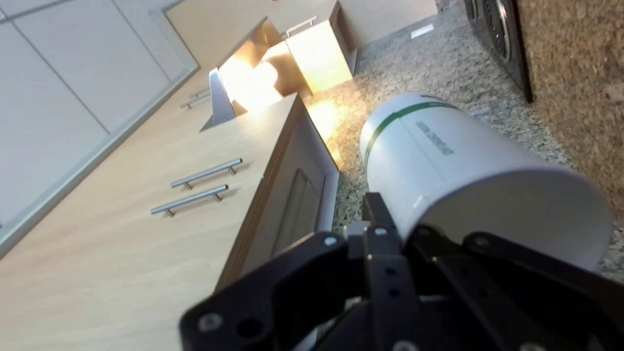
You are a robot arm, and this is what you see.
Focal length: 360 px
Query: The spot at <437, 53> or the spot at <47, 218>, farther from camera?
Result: The spot at <437, 53>.
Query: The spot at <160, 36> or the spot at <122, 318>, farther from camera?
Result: The spot at <160, 36>.
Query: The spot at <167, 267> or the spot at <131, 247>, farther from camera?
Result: The spot at <131, 247>.
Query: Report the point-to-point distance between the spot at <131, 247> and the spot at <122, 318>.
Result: 0.212 metres.
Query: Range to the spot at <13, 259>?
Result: 1.025 metres.
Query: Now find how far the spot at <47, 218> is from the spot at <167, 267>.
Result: 0.888 metres.
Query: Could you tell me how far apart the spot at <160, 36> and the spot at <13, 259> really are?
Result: 1.596 metres.
